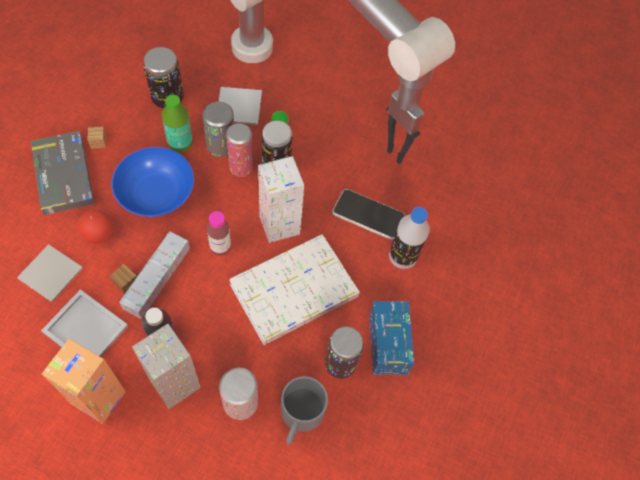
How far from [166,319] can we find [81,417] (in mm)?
242

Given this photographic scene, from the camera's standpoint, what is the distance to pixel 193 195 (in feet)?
5.014

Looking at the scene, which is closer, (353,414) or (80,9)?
(353,414)

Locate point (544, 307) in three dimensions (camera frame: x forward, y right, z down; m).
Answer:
(1.461, 0.463, 0.139)

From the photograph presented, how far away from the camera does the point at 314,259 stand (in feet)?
4.760

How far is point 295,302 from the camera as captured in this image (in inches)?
55.28

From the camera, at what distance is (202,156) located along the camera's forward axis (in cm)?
157.6

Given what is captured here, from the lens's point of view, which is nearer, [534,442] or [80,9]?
[534,442]

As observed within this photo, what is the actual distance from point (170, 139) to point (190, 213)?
0.175 metres

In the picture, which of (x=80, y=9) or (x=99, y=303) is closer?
(x=99, y=303)

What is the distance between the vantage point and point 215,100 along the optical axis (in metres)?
1.651

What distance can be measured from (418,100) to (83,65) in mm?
855

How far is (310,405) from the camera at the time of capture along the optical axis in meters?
1.330

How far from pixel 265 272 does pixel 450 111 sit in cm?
61.7

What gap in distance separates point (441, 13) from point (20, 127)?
3.542 feet

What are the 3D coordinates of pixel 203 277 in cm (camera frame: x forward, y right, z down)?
(144.0, -24.1, 7.7)

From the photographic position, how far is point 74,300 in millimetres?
1386

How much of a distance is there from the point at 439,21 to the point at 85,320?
87.1 centimetres

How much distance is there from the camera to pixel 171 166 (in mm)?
1537

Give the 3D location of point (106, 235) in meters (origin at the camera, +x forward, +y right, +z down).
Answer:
(1.426, -0.438, -0.009)

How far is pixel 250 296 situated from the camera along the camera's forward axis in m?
1.404
